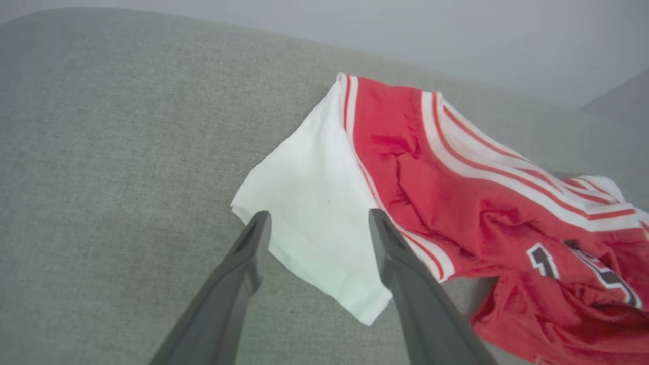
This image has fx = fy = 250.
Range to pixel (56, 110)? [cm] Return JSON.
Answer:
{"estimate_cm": 20.0}
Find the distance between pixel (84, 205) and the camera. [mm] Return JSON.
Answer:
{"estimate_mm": 174}
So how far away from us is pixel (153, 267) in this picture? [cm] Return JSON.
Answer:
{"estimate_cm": 16.6}
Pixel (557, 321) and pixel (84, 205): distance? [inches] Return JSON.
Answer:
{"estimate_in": 14.3}
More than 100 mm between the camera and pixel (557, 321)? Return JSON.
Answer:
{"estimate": true}
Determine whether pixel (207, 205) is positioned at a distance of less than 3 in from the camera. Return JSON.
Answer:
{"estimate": false}
